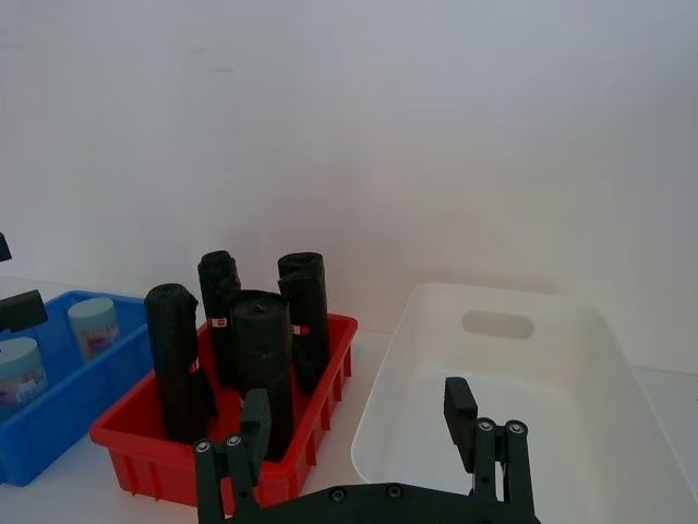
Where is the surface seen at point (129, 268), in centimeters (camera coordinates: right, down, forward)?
(-36.2, 0.9, 71.1)

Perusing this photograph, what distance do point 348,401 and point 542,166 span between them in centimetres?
34.2

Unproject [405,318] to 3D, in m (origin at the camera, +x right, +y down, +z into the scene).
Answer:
(0.058, 0.056, 0.429)

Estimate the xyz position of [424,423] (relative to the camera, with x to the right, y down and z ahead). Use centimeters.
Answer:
(8.0, 16.5, 44.0)

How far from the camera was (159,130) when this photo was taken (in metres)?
0.60

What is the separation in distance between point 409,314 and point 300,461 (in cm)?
19.0

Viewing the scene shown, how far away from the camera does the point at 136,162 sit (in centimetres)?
62.8

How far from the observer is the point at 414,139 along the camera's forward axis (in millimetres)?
508

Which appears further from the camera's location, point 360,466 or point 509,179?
point 509,179

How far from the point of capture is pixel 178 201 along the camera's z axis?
63.4 cm

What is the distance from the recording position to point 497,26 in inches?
17.37

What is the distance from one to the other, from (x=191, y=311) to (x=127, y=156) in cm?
37.3

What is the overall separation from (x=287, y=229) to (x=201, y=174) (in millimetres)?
146

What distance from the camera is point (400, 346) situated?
41.9cm

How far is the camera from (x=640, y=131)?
439 millimetres

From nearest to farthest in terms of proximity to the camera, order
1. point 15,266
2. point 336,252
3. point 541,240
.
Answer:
1. point 541,240
2. point 336,252
3. point 15,266

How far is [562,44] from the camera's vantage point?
43.0 cm

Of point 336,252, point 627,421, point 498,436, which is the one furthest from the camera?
point 336,252

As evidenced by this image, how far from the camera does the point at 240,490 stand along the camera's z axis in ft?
0.43

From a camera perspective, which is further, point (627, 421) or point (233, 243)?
point (233, 243)

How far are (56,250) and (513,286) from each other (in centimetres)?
74.7

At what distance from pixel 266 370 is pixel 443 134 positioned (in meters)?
0.33

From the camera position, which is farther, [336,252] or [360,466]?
[336,252]
